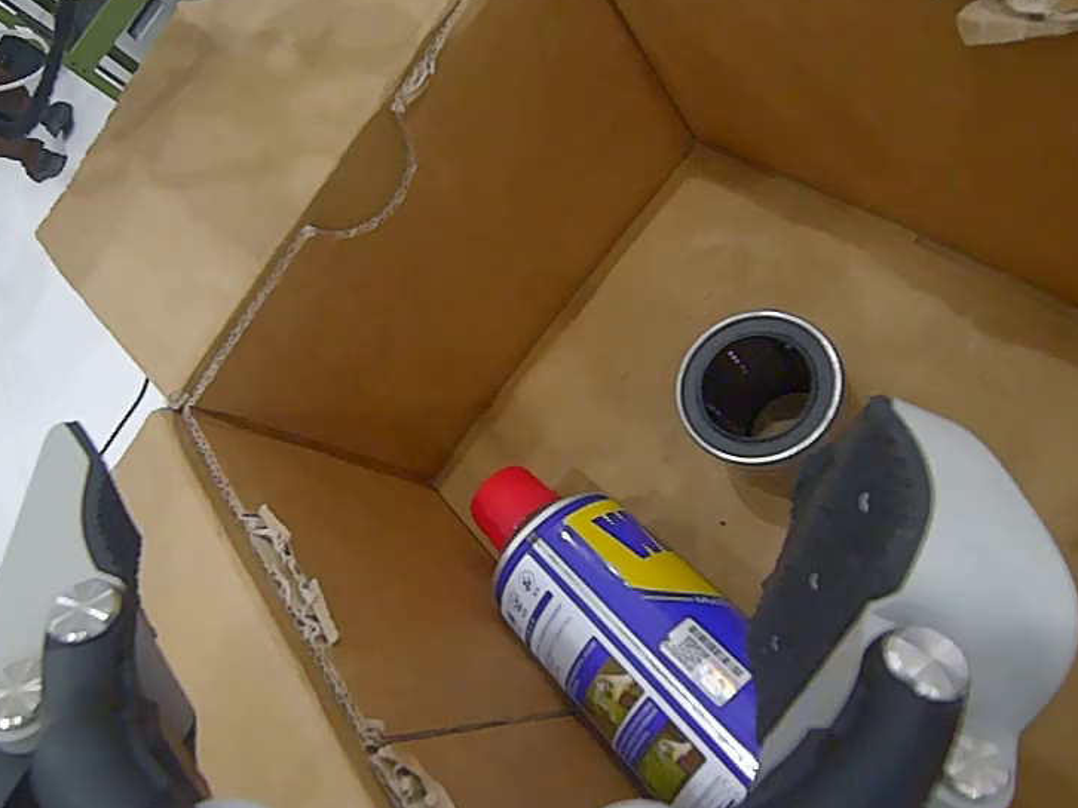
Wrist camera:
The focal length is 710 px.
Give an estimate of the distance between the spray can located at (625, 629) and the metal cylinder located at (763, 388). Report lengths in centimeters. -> Roughly 10.1cm in a straight line.
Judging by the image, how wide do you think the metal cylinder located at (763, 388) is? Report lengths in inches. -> The metal cylinder located at (763, 388): about 2.0in.
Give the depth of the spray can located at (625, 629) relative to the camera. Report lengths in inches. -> 9.1in, roughly.
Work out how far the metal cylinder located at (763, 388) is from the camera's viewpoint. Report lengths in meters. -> I'd say 0.257m.
